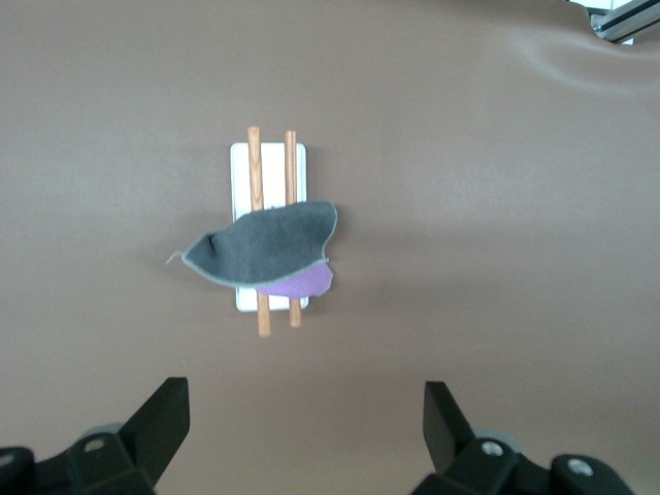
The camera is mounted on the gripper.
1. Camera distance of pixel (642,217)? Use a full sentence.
The distance from the camera to pixel (642,217) comes out to 26.8 in.
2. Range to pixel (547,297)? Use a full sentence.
Seen from the camera, pixel (547,297) lies at a depth of 26.3 in.
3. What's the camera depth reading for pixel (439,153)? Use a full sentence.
From where the picture was taken, pixel (439,153) is about 24.2 in away.
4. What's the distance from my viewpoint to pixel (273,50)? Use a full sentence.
In camera coordinates, pixel (273,50) has a depth of 22.1 in.
